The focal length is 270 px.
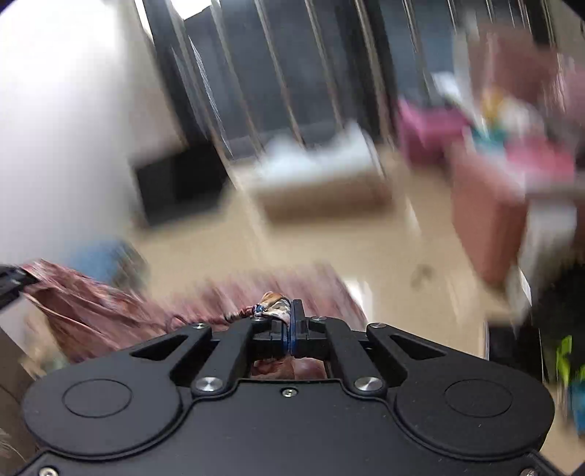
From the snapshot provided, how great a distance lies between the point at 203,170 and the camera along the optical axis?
2.337 ft

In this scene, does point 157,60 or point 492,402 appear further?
point 157,60

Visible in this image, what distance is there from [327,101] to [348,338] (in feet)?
2.50

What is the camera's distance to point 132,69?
721 millimetres

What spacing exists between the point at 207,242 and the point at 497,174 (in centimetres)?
50.2

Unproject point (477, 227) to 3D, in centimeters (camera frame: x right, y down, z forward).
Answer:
(22.6, -1.3, 26.9)

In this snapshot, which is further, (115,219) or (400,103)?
(115,219)

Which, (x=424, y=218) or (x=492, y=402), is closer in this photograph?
(x=492, y=402)

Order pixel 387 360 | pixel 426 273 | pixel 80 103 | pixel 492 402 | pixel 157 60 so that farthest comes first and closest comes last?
pixel 157 60 → pixel 80 103 → pixel 426 273 → pixel 387 360 → pixel 492 402

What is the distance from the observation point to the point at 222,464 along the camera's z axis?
32mm

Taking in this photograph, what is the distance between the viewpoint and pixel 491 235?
0.23 m

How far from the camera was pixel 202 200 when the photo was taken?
2.400 feet

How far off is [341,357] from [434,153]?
2.012ft

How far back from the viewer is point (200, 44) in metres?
0.65

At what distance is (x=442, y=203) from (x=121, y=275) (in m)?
0.64

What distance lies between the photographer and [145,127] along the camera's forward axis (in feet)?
2.70

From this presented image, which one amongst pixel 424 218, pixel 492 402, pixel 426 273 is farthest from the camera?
pixel 424 218

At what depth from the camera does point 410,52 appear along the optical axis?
57.4cm

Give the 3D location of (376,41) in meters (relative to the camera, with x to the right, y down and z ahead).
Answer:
(0.237, -0.529, 0.568)

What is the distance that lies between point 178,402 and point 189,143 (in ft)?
2.47

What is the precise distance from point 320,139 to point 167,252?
1.764ft

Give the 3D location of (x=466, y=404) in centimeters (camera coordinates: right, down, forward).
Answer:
(3.8, 3.6, 4.1)

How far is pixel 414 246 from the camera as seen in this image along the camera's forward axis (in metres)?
0.37
